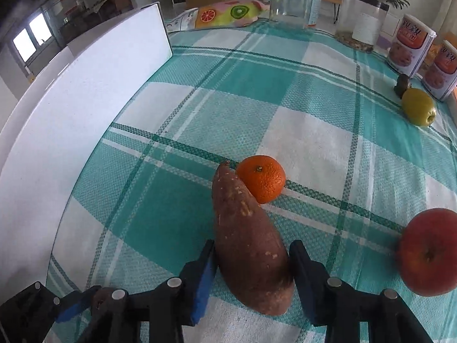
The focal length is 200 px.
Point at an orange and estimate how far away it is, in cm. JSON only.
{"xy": [261, 178], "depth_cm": 12.4}
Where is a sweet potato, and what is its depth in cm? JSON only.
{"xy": [249, 247], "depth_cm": 9.8}
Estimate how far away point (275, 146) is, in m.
0.16
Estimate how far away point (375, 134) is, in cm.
16.7
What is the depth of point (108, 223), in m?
0.14
